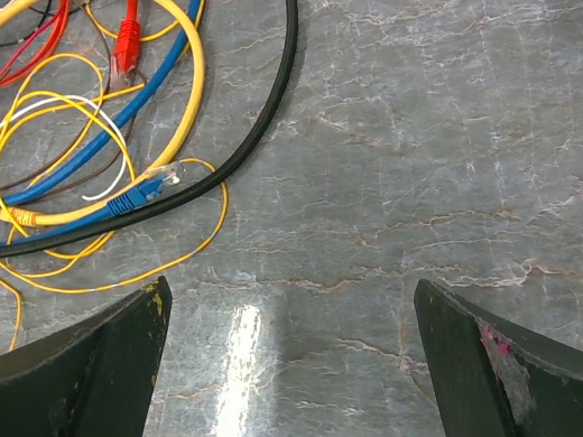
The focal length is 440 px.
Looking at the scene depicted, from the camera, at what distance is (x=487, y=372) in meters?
0.094

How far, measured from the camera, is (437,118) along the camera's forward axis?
0.719 ft

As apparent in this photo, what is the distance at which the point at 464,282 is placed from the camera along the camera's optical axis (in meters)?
0.195

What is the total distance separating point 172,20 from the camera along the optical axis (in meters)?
0.274

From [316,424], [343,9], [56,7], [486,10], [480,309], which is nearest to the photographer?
[480,309]

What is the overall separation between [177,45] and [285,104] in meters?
0.076

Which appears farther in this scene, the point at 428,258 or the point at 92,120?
the point at 92,120

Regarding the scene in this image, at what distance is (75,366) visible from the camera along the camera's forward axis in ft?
0.284

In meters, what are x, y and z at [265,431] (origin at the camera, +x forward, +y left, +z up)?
(0.196, 0.012, -0.097)

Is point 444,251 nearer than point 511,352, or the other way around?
point 511,352

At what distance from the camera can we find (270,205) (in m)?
0.227

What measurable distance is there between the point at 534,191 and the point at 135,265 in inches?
7.95

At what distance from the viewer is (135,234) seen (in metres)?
0.240

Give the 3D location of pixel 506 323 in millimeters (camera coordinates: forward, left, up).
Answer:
(103, -52, -25)

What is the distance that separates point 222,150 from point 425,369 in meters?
0.151

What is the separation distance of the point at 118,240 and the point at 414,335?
16.2 centimetres

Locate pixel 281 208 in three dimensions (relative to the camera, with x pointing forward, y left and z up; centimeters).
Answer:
(22.5, 0.5, 0.5)

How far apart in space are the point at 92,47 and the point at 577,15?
0.278 m

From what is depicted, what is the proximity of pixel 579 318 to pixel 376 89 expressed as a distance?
5.66 inches

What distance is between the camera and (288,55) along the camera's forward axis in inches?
9.38

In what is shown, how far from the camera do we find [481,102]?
0.709 feet

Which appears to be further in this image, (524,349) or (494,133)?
(494,133)

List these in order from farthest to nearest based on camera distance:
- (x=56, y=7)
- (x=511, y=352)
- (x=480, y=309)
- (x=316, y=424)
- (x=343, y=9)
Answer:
(x=56, y=7) > (x=343, y=9) > (x=316, y=424) > (x=480, y=309) > (x=511, y=352)
